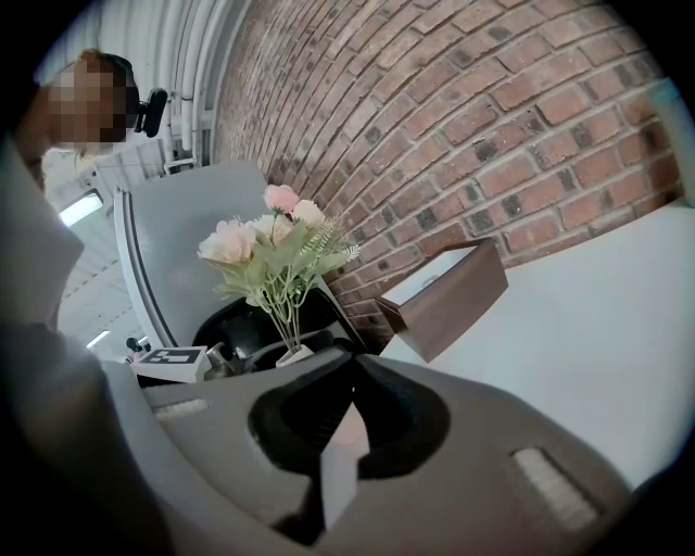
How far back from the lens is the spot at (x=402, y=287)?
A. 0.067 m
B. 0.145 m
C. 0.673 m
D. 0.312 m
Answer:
D
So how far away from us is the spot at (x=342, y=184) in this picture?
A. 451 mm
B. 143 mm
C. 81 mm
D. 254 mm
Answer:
A
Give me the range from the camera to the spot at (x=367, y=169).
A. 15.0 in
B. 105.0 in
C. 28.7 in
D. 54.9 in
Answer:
A
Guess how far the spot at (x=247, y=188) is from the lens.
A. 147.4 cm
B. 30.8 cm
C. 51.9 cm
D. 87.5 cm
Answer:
C
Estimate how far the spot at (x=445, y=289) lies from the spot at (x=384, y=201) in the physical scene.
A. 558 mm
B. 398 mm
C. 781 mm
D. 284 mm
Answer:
D
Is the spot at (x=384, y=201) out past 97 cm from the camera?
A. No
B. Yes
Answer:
A
